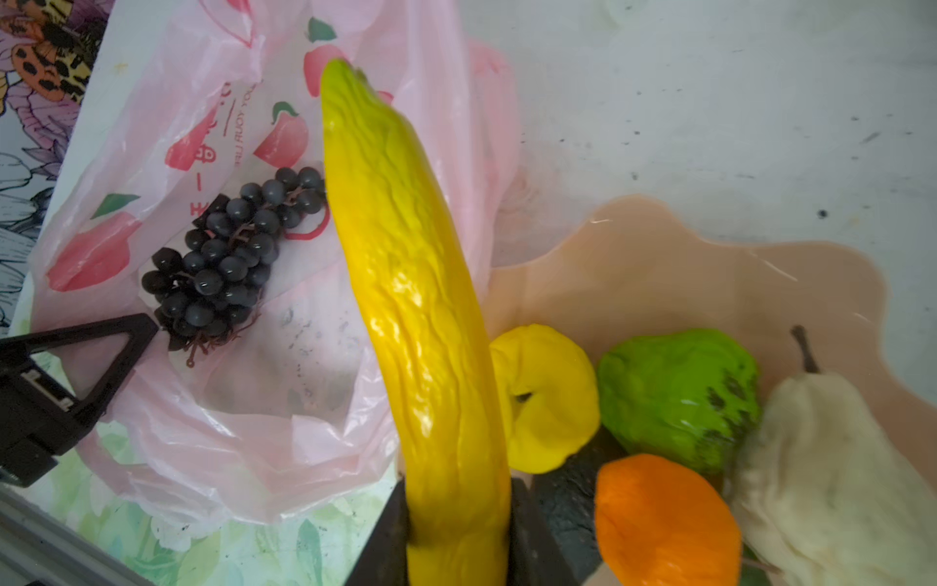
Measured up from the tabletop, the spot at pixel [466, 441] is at 0.17 m.
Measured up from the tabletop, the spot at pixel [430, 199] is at 0.18 m.
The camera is 0.24 m above the tabletop.
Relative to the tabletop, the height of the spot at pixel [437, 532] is 0.17 m.
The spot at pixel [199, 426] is 0.08 m above the tabletop.
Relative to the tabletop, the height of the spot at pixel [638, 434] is 0.07 m.
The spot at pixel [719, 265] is 0.05 m above the tabletop.
